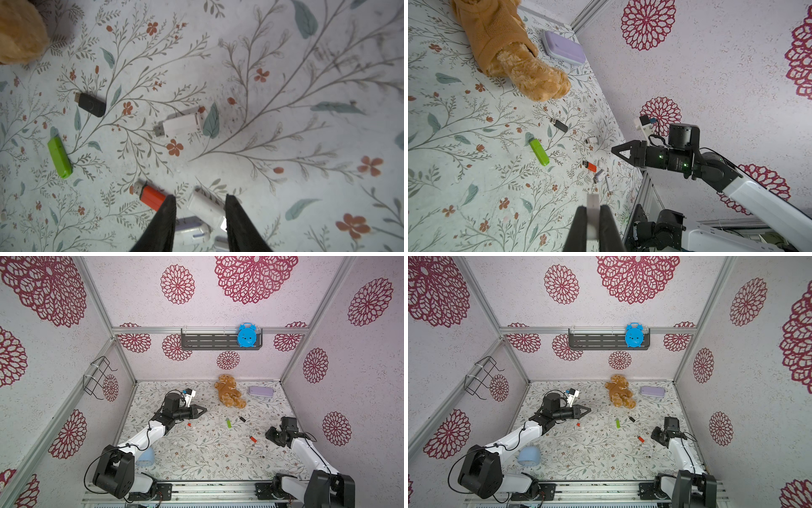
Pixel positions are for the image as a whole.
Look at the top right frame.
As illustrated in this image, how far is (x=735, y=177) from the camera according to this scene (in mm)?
371

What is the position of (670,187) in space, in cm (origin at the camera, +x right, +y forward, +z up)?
(29.5, 80.0, -28.6)

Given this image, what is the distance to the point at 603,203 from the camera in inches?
17.86

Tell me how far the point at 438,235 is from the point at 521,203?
10.8 cm

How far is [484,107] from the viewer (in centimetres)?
27.4

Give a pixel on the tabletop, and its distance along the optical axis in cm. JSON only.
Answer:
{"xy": [457, 132], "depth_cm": 22.7}

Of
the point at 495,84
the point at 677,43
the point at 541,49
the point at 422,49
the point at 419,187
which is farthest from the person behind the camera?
the point at 677,43

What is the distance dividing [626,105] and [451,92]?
63.7 cm

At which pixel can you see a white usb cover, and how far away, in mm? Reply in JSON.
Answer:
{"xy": [593, 199], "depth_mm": 91}

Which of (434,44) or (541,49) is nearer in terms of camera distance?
(434,44)

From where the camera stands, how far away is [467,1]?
214 mm

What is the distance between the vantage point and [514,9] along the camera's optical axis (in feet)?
0.958

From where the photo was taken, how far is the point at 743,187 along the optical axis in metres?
0.365

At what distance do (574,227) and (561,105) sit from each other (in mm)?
420

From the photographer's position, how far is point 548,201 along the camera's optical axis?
0.314m

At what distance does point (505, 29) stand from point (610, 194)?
1.527 feet

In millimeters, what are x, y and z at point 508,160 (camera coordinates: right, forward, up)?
(-192, 278, -60)

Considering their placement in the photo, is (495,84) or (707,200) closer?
(495,84)

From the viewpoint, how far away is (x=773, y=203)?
1.158 ft
